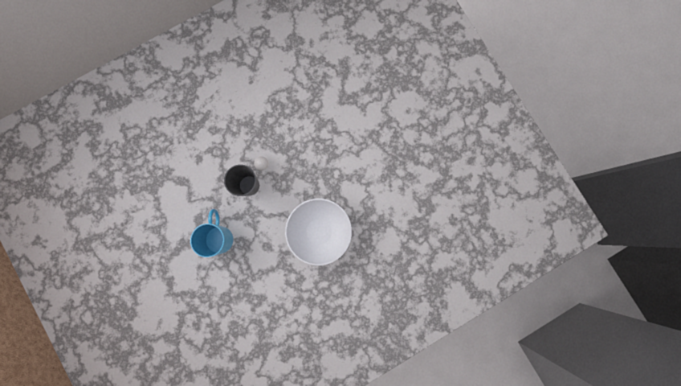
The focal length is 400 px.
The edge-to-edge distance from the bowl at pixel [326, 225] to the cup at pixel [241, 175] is 113 mm.
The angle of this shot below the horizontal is 84°.
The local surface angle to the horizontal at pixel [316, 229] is 0°.
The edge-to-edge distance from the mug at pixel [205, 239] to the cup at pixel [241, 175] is 67 mm.
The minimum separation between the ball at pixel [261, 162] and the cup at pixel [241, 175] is 19 mm.
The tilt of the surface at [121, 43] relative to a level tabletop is 90°.
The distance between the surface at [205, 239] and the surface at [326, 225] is 334 mm.
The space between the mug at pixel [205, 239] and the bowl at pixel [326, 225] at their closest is 149 mm.
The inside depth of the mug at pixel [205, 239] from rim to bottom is 105 mm.
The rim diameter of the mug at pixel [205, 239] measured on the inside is 80 mm.
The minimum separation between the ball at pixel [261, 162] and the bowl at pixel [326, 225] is 147 mm.
